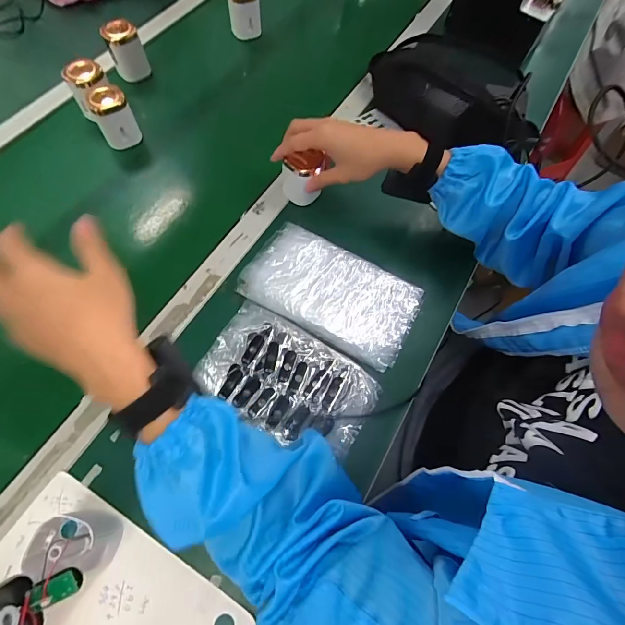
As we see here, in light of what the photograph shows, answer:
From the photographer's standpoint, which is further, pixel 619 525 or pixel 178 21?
pixel 178 21

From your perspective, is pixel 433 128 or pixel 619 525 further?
pixel 433 128

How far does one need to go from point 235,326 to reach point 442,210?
31.0 cm

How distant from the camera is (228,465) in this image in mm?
271

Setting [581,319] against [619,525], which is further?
[581,319]

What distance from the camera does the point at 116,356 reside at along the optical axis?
271 millimetres

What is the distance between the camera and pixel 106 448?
405 millimetres

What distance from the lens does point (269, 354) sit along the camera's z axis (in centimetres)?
44.8

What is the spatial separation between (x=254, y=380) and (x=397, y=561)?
24.7 cm

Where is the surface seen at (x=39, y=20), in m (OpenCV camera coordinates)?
(-0.565, -0.604, 0.745)

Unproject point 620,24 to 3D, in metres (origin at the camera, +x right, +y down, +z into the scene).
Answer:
(0.813, -0.760, 0.948)

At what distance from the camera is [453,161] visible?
434 millimetres

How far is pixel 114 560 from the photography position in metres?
0.366

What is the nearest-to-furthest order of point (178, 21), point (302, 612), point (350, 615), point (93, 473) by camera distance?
point (350, 615)
point (302, 612)
point (93, 473)
point (178, 21)

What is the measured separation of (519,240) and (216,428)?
40.4 centimetres

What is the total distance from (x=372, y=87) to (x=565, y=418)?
64.6 centimetres

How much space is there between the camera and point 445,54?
66.8 cm

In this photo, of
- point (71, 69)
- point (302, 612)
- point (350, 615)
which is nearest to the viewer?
point (350, 615)

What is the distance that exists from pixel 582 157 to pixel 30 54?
1.802m

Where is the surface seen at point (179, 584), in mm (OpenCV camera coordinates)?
(-134, 273, 361)

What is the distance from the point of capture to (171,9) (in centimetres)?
79.3

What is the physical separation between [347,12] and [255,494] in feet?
3.655

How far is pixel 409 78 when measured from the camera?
23.90 inches
